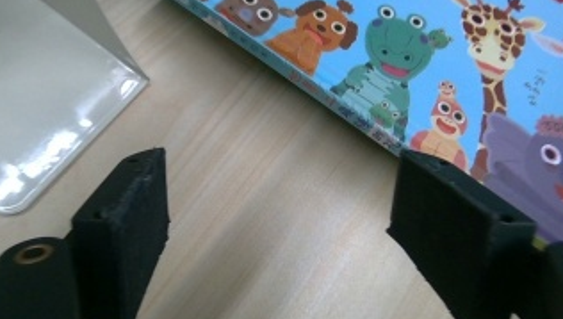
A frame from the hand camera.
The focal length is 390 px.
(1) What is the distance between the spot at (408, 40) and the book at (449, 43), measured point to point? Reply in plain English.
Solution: As the crow flies, the spot at (408, 40) to the book at (449, 43) is 20 mm.
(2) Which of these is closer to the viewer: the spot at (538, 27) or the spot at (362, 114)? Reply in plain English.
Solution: For the spot at (538, 27) versus the spot at (362, 114), closer to the camera is the spot at (362, 114).
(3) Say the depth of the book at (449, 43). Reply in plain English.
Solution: The book at (449, 43) lies at roughly 180 mm from the camera.
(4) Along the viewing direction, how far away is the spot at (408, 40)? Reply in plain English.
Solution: Seen from the camera, the spot at (408, 40) lies at a depth of 176 mm.
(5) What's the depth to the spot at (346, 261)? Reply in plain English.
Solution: The depth of the spot at (346, 261) is 175 mm.
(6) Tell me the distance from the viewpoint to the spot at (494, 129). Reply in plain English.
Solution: The camera depth at the spot at (494, 129) is 169 mm.
